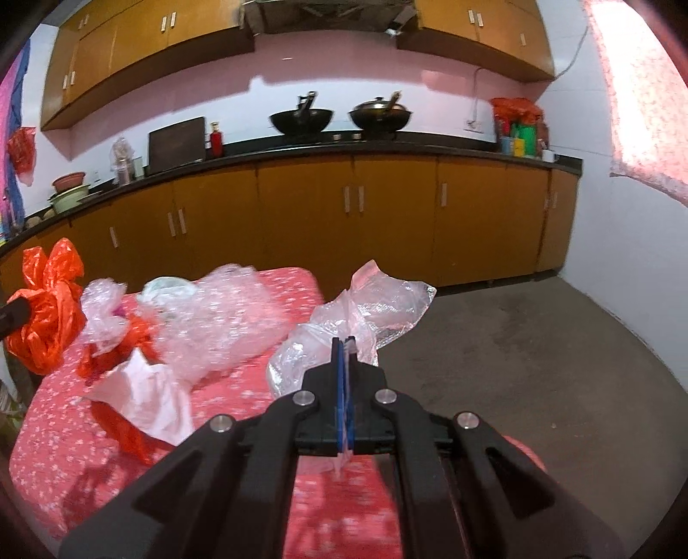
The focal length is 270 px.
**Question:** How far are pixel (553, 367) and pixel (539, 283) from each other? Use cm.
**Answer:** Roughly 81.8 cm in a straight line.

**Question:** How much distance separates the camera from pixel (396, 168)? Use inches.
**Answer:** Its depth is about 39.5 in.

